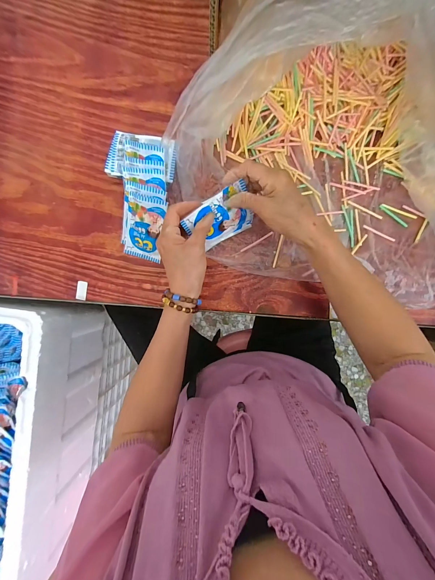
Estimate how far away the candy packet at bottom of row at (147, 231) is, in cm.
40.8
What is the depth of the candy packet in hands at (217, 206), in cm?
37.9
